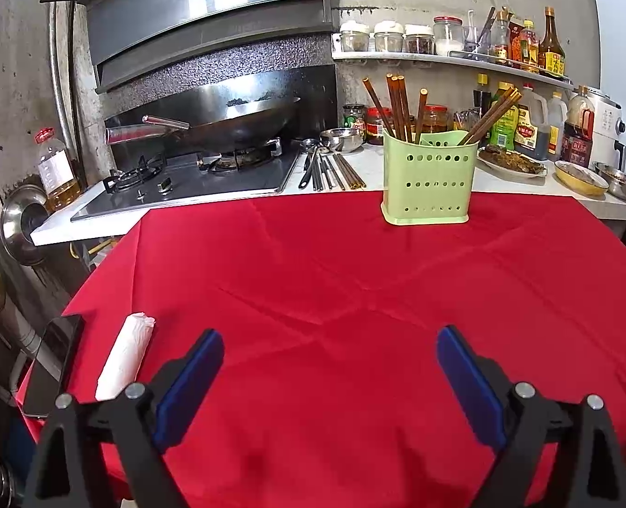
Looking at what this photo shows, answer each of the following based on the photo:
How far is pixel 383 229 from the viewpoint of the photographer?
0.418m

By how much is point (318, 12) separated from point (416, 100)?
0.419 metres

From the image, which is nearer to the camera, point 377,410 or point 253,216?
point 377,410

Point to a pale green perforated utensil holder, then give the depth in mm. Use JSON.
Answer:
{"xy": [428, 184], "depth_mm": 387}

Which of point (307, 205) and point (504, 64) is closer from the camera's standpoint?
point (307, 205)

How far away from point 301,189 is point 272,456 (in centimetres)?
49.5

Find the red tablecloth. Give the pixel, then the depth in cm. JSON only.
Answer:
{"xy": [353, 295], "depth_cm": 31.5}

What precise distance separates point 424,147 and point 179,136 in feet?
1.762

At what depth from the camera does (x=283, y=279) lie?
35.1cm

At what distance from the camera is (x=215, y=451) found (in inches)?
7.19

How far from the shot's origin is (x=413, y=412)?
0.197 m

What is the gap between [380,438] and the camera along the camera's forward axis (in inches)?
7.23

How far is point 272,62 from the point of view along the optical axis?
2.473ft

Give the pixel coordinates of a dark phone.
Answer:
(53, 356)

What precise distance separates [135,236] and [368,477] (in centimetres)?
54.8

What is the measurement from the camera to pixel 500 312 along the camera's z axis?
0.263 m

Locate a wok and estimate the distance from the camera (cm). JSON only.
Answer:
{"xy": [232, 121], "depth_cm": 55.1}

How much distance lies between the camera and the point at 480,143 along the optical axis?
0.767 metres

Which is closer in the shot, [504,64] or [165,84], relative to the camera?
[504,64]

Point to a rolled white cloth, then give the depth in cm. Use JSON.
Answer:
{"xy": [125, 356], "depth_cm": 23.2}

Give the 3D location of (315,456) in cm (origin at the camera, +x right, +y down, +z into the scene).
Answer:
(0.0, 15.3, 17.8)

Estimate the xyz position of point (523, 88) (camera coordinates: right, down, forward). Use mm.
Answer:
(696, -562, 645)
